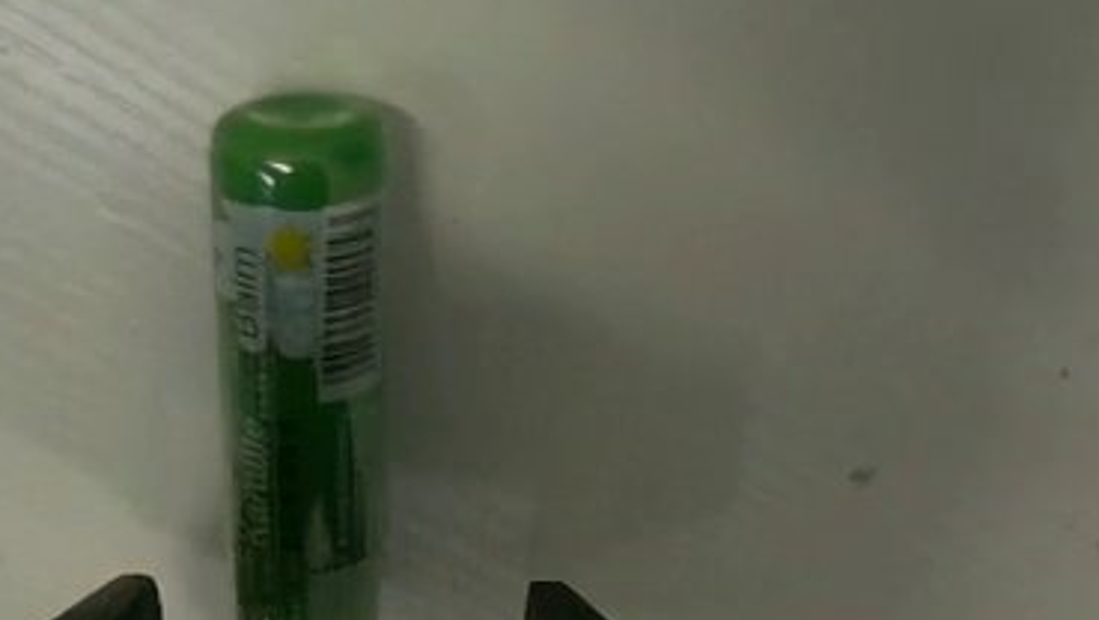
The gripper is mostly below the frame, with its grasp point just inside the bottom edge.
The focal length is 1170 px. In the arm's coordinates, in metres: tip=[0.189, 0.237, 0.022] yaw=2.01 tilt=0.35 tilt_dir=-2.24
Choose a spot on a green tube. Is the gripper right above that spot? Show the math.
Green tube: pixel (293, 156)
Spot straight below the gripper: (338, 603)
Gap right in the picture ≈ -0.001 m
Gap up in the picture ≈ 0.060 m
Picture right, in the arm's axes = (cos(yaw), sin(yaw)) = (cos(2.01), sin(2.01)) = (-0.425, 0.905)
Picture up, in the arm's axes = (-sin(yaw), cos(yaw)) = (-0.905, -0.425)
Move = gap right × picture right + gap up × picture up = -0.001 × (-0.425, 0.905) + 0.060 × (-0.905, -0.425) = (-0.054, -0.026) m
Goal = tip + move = (0.189, 0.237) + (-0.054, -0.026) = (0.135, 0.211) m
Distance to move = √((-0.054)² + (-0.026)²) = 0.060 m
Lined up (within 0.02 m)? 0.060 ≥ 0.02, so no
